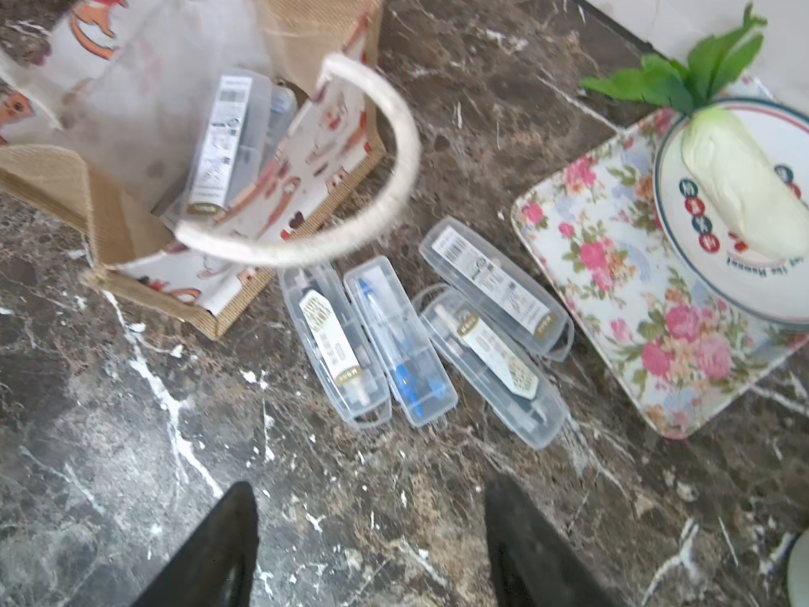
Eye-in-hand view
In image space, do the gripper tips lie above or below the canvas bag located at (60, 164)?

below

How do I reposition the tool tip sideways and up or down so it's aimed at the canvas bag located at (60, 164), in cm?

left by 17.0 cm; up by 4.2 cm

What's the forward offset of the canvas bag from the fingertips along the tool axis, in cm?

~15.3 cm

